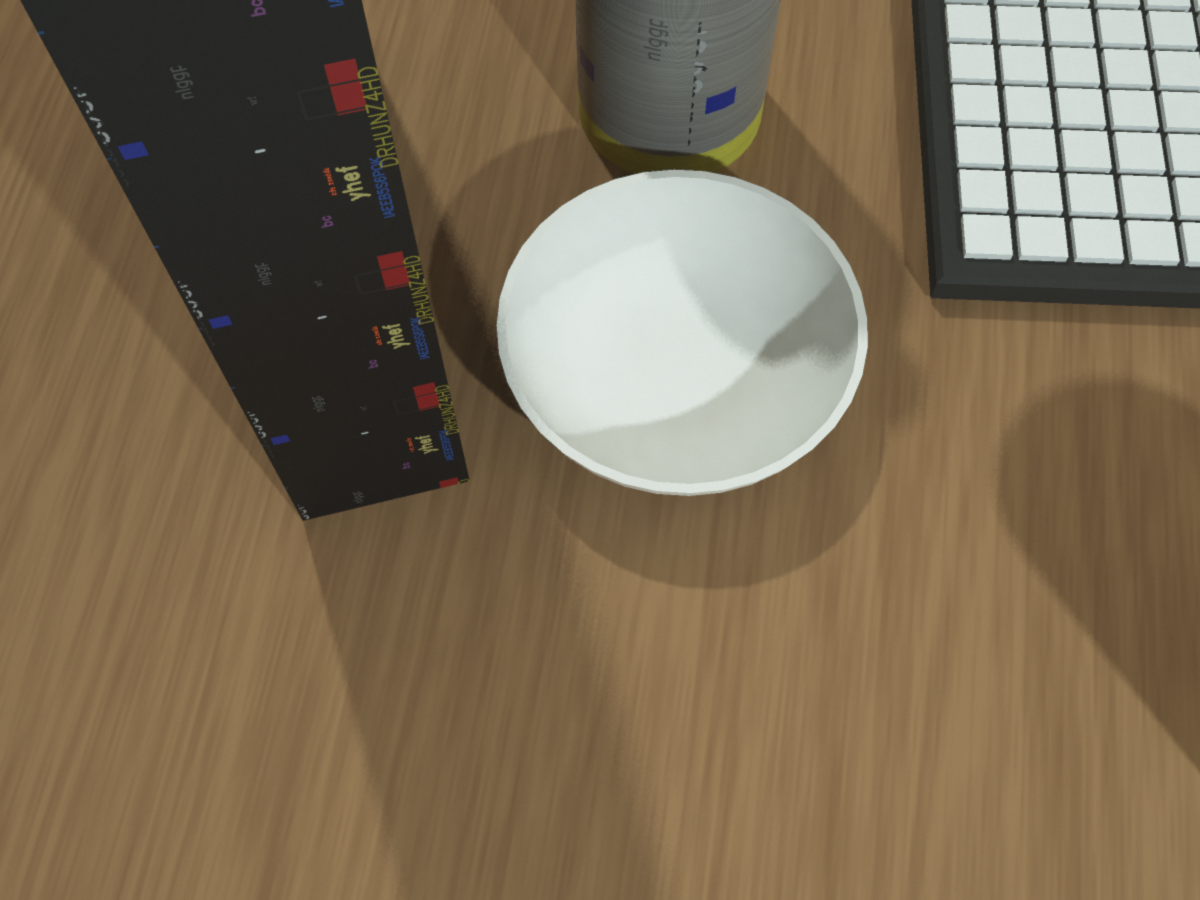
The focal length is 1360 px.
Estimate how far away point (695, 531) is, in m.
0.45
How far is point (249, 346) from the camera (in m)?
0.34
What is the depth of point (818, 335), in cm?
45.9
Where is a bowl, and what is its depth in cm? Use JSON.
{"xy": [682, 332], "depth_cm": 47.2}
